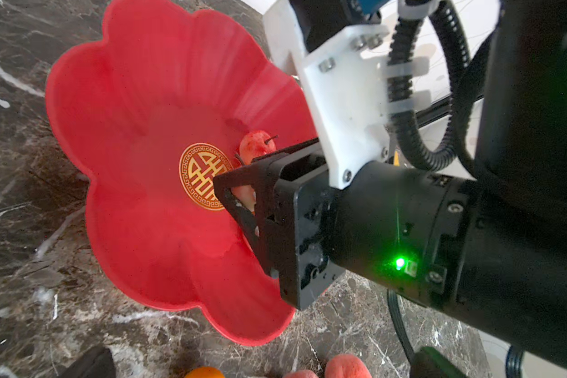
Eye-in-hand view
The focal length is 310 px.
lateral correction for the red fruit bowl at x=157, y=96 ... left
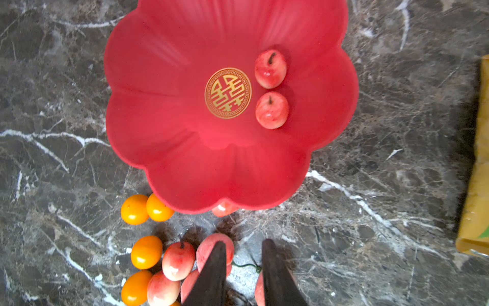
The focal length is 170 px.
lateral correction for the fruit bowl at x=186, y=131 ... left
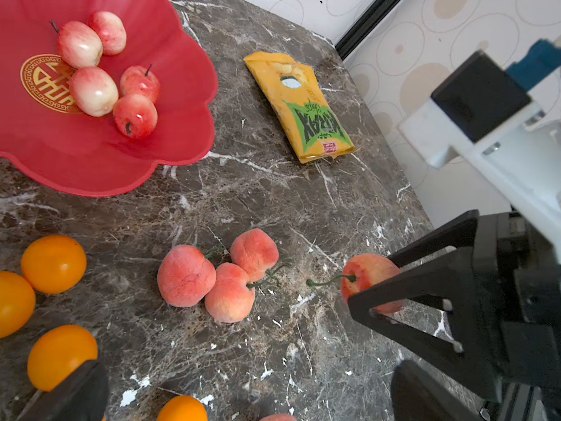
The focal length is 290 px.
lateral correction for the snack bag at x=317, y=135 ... right
